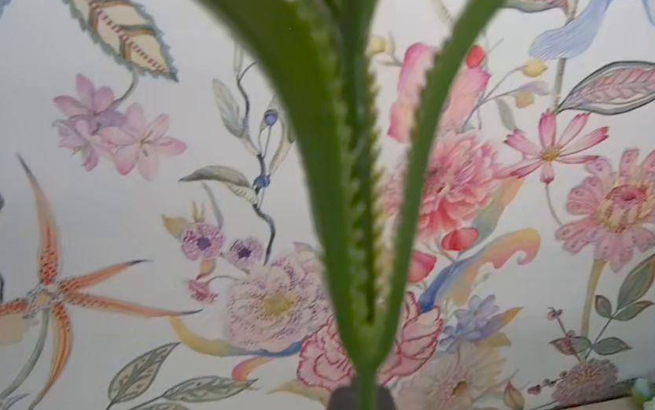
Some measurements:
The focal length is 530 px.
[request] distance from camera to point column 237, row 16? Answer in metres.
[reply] 0.059
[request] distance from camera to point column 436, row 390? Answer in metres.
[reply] 0.644
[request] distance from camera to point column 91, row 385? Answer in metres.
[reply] 0.552
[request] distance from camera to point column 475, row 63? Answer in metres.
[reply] 0.435
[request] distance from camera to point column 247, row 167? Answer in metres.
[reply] 0.454
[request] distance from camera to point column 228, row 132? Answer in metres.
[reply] 0.434
